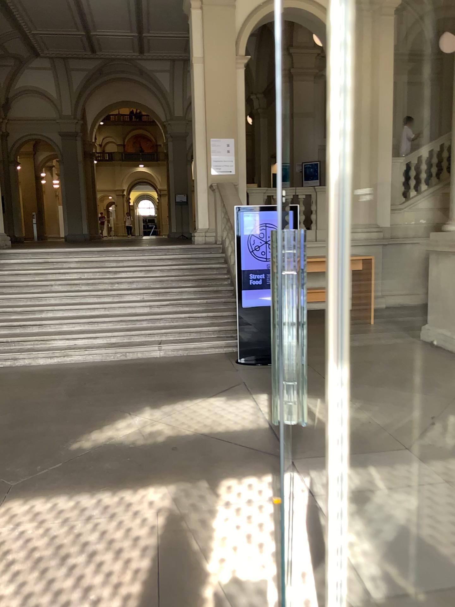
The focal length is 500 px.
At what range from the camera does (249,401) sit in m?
4.57

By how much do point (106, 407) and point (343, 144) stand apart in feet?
11.4

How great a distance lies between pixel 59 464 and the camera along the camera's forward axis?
338 cm

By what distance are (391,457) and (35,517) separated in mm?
2226

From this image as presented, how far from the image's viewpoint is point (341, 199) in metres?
1.61

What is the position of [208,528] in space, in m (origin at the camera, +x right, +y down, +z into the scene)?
(-0.09, 1.20, 2.61)

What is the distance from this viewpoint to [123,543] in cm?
250

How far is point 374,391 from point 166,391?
197cm

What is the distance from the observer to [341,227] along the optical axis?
1604mm

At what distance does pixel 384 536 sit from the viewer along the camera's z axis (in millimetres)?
2520

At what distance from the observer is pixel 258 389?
4.93 meters

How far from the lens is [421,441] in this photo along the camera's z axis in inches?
140

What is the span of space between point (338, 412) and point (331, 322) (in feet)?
0.98

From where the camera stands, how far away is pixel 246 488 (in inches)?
118

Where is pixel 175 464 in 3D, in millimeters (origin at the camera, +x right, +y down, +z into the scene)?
(-341, 1117, 3350)

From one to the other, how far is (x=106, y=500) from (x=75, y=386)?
7.39ft

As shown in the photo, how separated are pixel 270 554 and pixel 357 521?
1.80 feet

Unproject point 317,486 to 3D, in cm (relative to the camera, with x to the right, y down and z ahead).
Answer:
(55, 114, 304)
